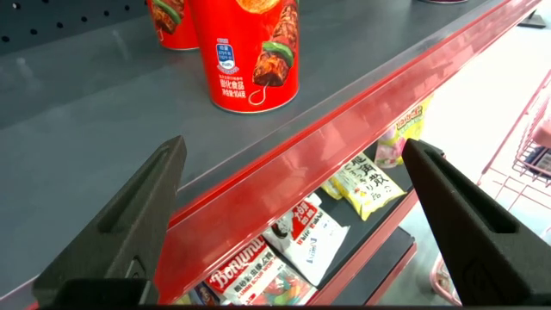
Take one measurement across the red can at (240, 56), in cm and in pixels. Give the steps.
Actual size ≈ 6.2 cm
Edge pixels: (201, 56), (298, 56)
Size in the image = 298 - 201 = 97 px
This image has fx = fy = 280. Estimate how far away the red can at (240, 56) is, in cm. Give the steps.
Distance = focal length · actual size / size in the image = 280 · 6.2 / 97 = 17.9 cm
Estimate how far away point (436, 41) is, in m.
0.269
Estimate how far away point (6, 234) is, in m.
0.136
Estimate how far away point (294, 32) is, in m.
0.175
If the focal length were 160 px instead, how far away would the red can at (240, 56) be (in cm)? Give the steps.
Distance = focal length · actual size / size in the image = 160 · 6.2 / 97 = 10.2 cm
